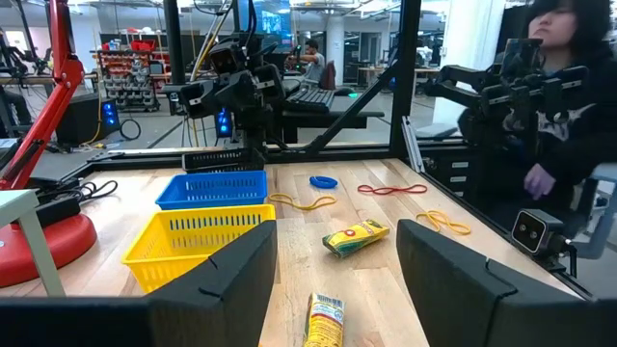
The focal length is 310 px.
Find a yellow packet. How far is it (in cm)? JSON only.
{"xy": [326, 307], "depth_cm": 28.7}
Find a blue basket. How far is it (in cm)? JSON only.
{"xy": [196, 191], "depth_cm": 53.1}
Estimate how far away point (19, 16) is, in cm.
443.2
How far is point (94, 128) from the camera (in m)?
4.592
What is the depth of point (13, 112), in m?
3.942
